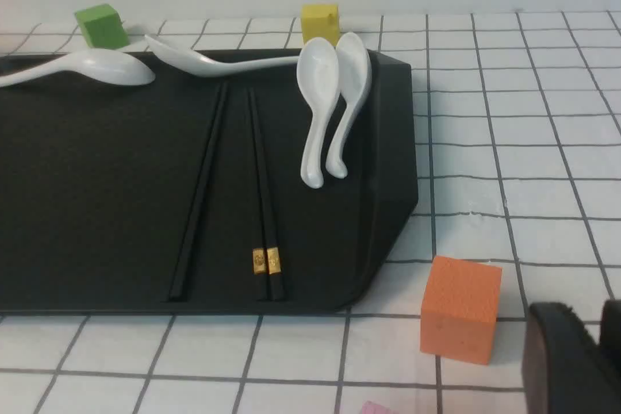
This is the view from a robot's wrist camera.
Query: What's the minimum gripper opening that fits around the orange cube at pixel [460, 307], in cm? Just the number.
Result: 3.4
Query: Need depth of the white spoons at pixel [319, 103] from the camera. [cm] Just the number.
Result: 39.1
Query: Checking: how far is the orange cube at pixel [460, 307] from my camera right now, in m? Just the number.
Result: 0.236
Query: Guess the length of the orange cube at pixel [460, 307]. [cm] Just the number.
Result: 4.8
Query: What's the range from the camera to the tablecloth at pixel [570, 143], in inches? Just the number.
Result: 14.8
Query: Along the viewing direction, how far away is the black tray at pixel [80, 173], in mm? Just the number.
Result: 382
